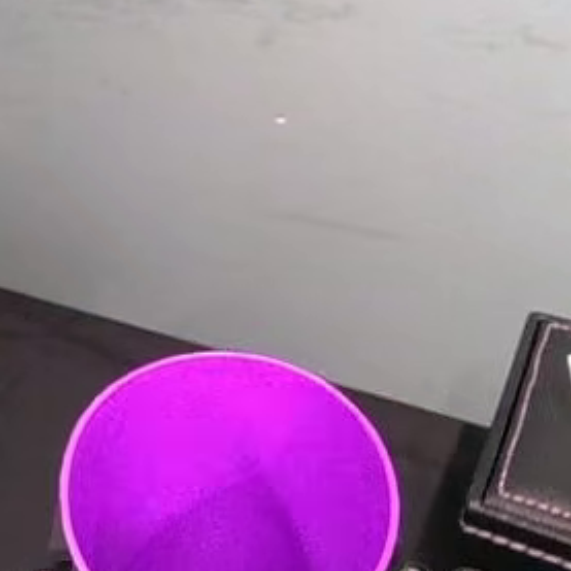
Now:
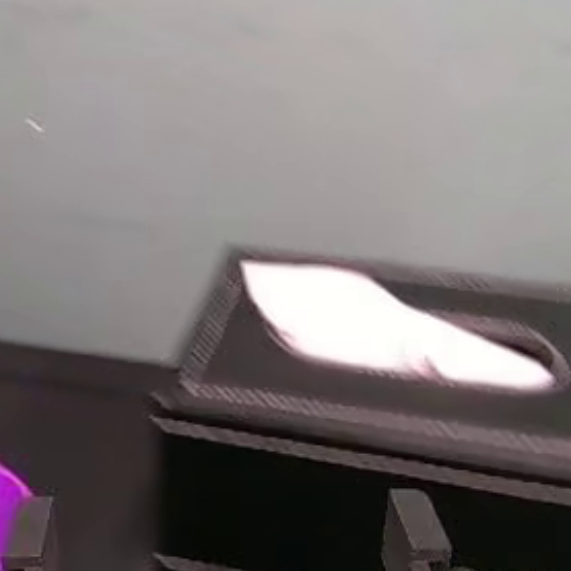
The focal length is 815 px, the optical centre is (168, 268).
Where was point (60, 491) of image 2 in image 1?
hidden
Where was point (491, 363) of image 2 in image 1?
out of view
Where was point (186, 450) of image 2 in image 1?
[490, 556]
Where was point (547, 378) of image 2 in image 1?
out of view
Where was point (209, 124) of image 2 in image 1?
[474, 138]
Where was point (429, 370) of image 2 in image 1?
out of view
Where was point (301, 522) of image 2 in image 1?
out of view
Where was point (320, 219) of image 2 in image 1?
out of view
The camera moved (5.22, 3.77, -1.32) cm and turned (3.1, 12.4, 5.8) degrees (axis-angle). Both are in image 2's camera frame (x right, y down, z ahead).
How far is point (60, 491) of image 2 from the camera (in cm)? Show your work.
In image 1: hidden, so can't triangulate
Depth by eye ≈ 38.9 cm
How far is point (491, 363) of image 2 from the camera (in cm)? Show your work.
In image 1: out of view, so can't triangulate
Depth by eye ≈ 30.6 cm
